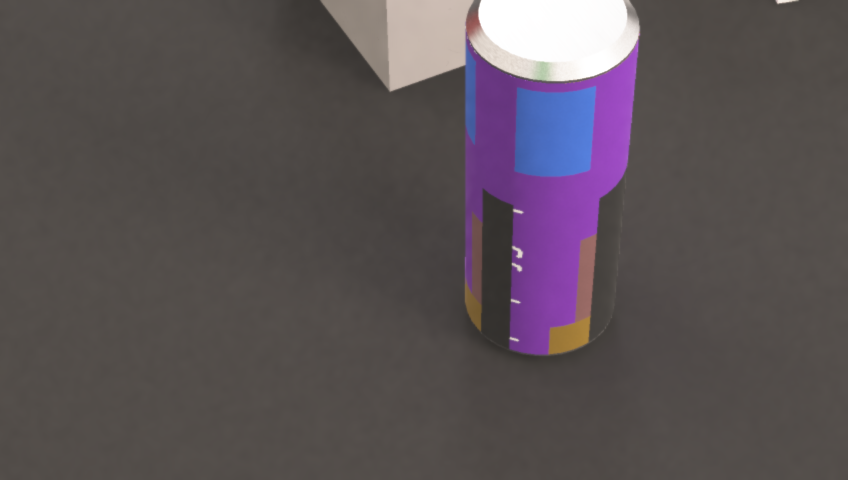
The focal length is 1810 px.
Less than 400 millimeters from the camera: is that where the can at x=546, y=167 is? no
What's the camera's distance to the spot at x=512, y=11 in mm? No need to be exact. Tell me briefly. Roughly 551 millimeters.
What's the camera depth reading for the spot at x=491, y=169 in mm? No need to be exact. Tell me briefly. About 572 millimeters from the camera.
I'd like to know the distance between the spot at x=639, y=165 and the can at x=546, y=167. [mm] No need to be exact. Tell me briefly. They're about 143 millimeters apart.
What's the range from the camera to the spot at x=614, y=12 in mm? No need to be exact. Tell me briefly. Its depth is about 550 millimeters.
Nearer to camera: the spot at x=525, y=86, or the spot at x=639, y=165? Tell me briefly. The spot at x=525, y=86 is closer.
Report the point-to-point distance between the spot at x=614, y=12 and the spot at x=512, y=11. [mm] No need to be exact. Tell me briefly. Estimated: 31 millimeters.
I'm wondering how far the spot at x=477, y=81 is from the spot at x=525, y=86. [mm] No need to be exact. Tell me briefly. Roughly 20 millimeters.
